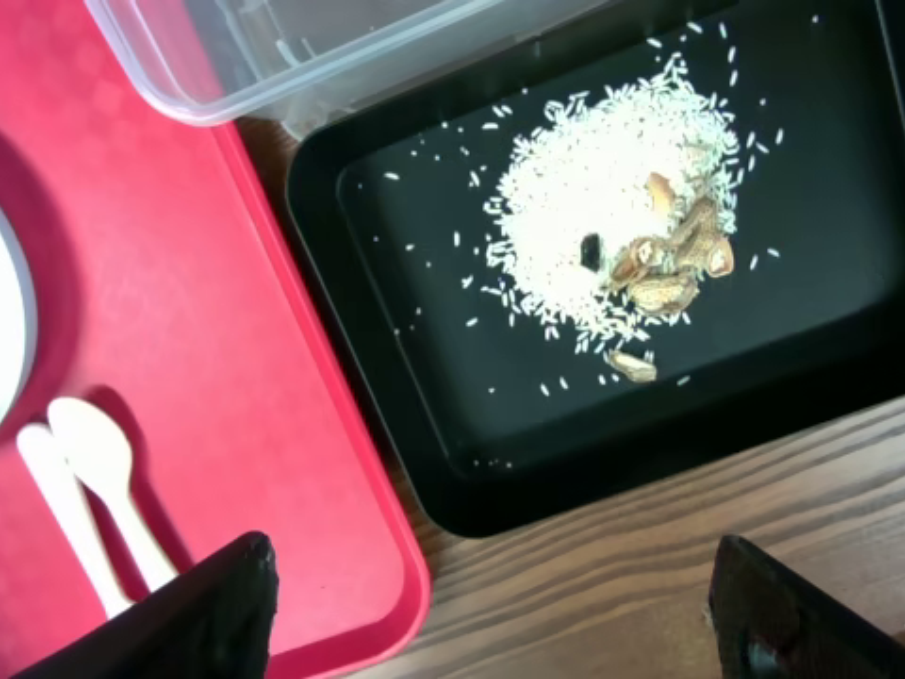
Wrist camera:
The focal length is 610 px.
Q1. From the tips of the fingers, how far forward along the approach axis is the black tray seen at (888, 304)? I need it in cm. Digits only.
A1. 19.4

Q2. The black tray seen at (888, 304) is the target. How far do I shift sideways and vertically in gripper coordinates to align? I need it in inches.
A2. right by 7.3 / down by 1.3

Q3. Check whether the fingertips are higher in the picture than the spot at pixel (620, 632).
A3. yes

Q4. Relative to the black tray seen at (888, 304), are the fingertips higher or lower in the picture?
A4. lower

